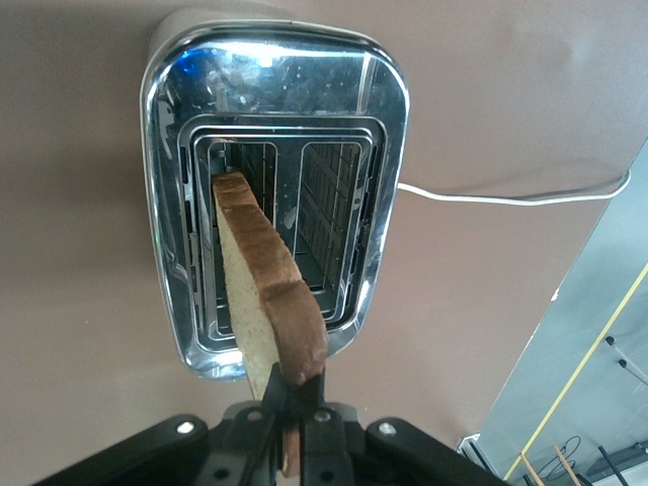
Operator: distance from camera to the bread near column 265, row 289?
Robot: 15.0 cm
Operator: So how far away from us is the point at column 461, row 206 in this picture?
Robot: 54.4 cm
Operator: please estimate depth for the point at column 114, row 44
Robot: 31.7 cm
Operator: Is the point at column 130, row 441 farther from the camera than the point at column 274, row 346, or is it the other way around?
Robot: the point at column 274, row 346
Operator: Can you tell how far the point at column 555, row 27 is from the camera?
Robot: 44.6 cm
